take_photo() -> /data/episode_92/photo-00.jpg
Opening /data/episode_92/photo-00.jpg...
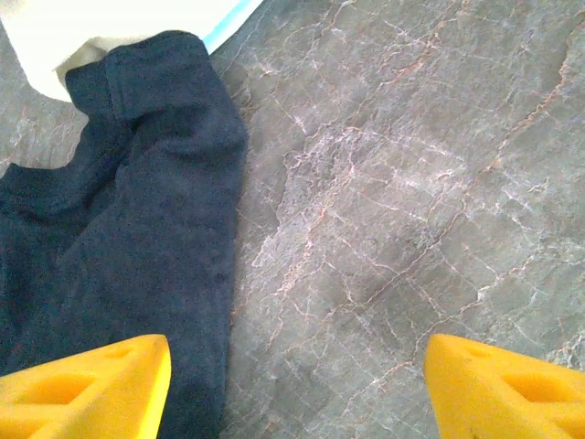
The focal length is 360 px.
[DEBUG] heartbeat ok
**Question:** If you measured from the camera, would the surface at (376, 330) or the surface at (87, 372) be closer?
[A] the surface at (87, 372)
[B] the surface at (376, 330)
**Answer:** A

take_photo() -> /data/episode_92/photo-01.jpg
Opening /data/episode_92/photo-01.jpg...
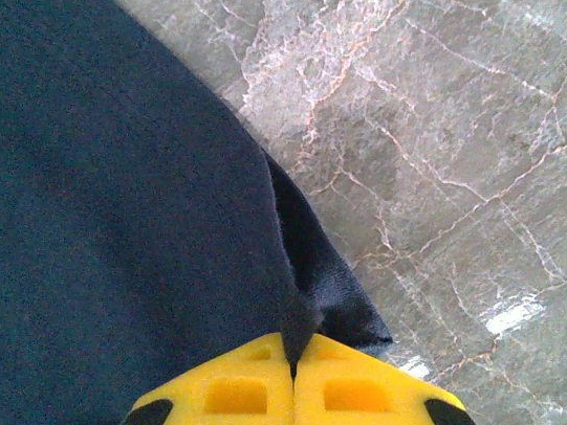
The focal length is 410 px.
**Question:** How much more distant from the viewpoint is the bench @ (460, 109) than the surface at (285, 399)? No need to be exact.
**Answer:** 4 centimetres.

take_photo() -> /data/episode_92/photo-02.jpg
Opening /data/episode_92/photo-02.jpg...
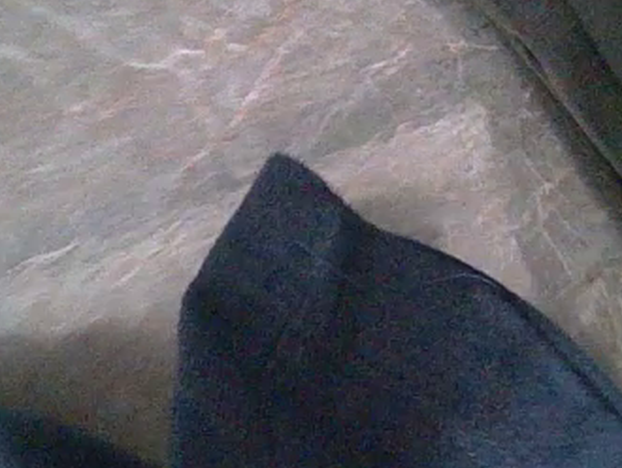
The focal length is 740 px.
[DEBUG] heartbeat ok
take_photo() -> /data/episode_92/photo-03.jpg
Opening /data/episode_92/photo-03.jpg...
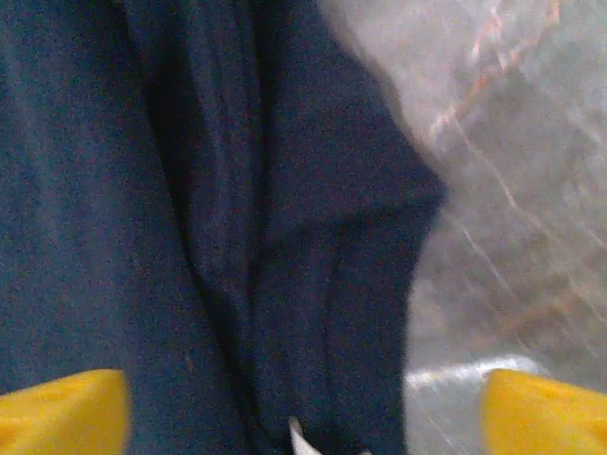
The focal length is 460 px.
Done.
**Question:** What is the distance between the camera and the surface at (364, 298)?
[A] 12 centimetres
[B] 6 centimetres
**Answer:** A

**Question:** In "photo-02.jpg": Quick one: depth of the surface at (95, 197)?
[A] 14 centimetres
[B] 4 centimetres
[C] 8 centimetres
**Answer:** A

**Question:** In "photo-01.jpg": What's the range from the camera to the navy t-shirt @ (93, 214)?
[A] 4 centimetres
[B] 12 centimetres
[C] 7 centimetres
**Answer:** B

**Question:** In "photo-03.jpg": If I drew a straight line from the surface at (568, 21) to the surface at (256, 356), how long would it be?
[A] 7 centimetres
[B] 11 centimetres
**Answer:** B

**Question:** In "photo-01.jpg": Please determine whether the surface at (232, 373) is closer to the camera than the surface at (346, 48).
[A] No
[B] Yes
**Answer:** B

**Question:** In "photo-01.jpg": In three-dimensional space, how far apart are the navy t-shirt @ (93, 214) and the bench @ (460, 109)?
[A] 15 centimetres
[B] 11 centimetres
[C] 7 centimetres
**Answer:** B

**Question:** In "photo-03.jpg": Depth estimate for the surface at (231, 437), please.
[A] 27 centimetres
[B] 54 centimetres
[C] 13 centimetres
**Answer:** C

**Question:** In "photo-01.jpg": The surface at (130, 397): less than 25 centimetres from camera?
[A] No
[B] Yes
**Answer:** B

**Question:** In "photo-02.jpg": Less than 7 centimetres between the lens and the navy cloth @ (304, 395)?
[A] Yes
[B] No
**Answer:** B

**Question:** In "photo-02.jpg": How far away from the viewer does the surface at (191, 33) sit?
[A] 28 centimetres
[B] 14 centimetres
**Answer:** B

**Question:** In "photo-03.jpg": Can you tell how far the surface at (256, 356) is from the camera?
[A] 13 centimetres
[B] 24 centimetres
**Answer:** A

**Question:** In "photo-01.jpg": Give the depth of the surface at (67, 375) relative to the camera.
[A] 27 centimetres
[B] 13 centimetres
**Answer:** B

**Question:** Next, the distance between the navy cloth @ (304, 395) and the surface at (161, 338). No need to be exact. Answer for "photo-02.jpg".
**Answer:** 3 centimetres.

